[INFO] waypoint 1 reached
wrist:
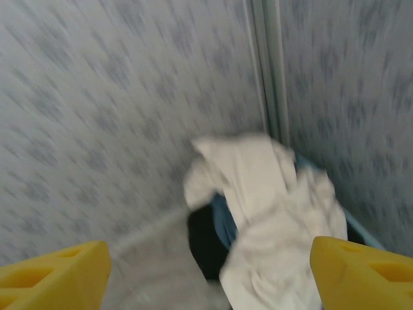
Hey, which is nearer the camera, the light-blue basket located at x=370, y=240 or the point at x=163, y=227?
The light-blue basket located at x=370, y=240 is closer to the camera.
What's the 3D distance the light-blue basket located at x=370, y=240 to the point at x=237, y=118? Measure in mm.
They're about 325 millimeters apart.
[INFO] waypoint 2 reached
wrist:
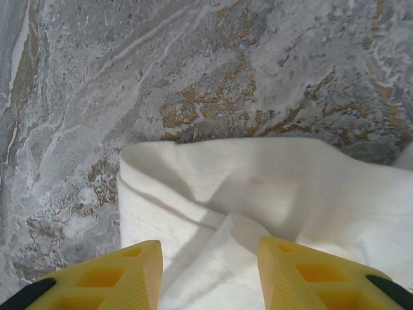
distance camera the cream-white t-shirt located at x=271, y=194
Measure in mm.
108 millimeters from the camera.
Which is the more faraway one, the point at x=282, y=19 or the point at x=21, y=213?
The point at x=21, y=213, by depth.
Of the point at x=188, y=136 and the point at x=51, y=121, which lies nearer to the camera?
That's the point at x=188, y=136.
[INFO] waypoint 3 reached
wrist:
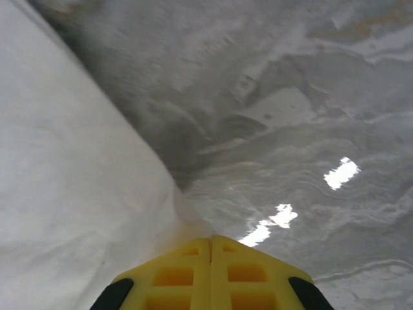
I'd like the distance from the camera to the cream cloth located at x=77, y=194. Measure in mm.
The depth is 143 millimeters.
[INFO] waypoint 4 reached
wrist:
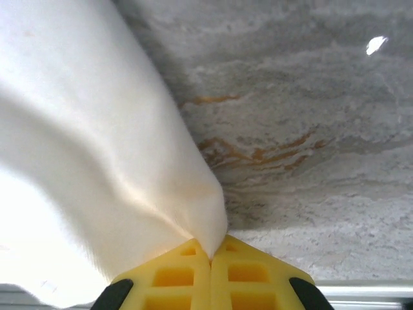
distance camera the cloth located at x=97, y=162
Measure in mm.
I'd estimate 82 millimeters.
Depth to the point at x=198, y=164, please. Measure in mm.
That's 79 millimeters.
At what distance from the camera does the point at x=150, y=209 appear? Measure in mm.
Estimated at 87 millimeters.
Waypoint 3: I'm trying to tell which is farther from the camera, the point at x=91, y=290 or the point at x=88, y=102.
It's the point at x=91, y=290.
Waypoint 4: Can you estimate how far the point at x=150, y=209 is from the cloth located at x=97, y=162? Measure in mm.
approx 24 millimeters
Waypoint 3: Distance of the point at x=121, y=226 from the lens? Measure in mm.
That's 146 millimeters.
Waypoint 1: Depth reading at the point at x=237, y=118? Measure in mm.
It's about 549 millimeters away.
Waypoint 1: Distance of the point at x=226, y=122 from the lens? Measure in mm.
About 543 millimeters from the camera.
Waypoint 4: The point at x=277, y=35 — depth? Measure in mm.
Its depth is about 52 millimeters.
